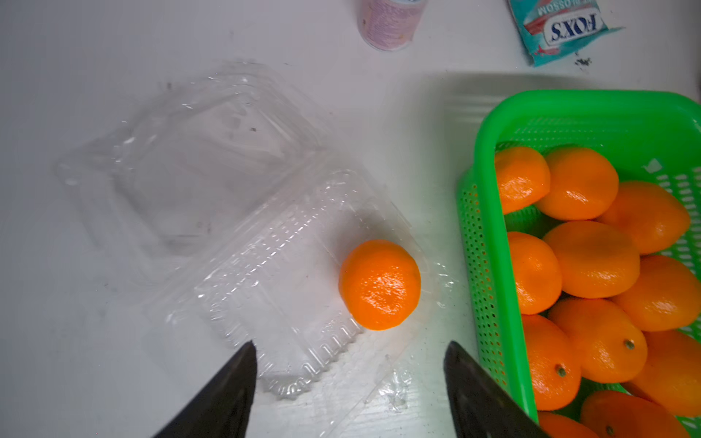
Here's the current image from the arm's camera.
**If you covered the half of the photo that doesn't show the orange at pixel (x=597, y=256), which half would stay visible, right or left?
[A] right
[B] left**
[A] right

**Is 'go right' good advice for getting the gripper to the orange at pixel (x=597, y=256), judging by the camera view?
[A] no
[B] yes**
[B] yes

